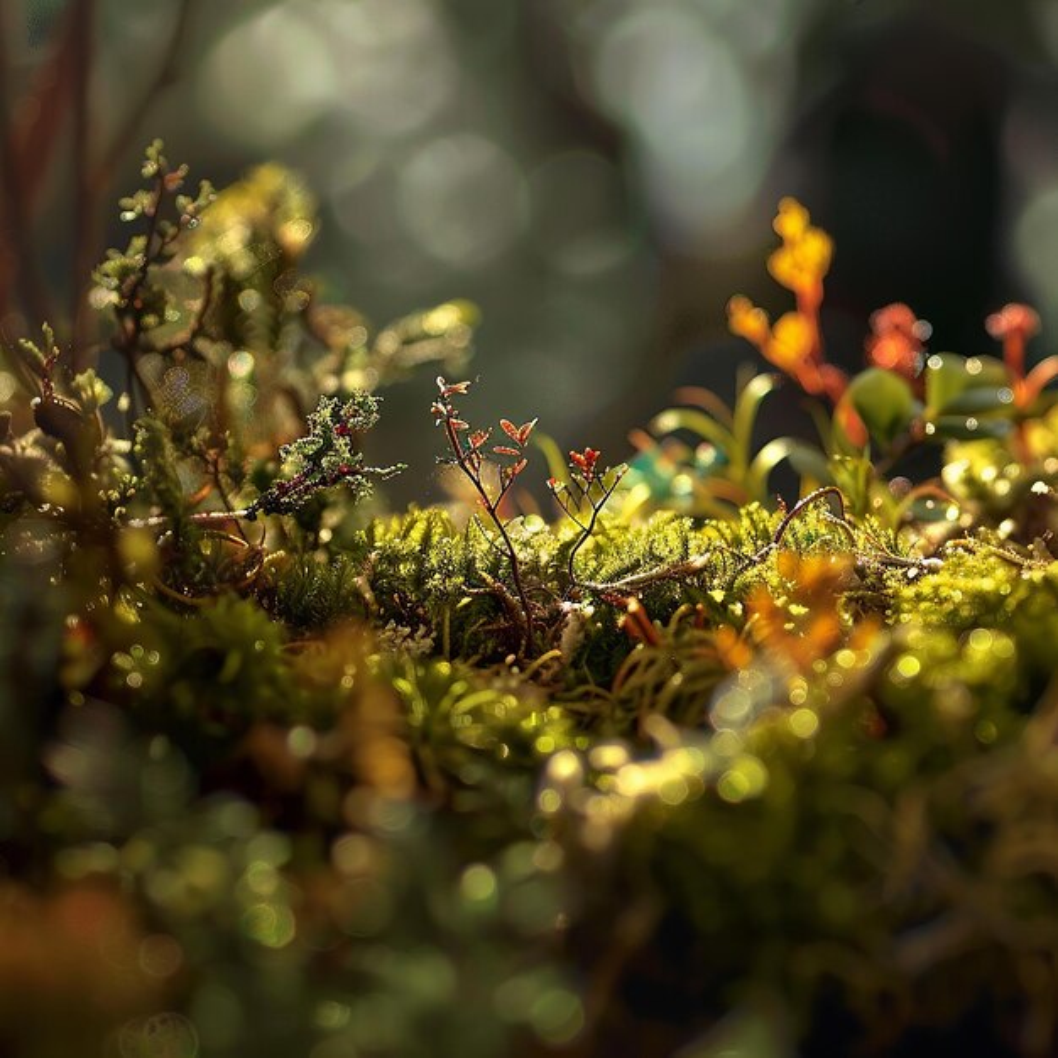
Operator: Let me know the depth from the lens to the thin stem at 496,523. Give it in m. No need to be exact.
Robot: 0.24 m.
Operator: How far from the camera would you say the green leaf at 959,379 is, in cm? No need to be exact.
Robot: 32 cm.
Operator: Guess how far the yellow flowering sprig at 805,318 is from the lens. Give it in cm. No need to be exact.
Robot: 32 cm.
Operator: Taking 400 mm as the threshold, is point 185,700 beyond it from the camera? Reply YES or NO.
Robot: NO.
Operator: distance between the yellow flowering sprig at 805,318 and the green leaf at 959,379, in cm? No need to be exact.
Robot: 3 cm.
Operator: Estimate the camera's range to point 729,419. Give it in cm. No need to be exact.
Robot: 35 cm.
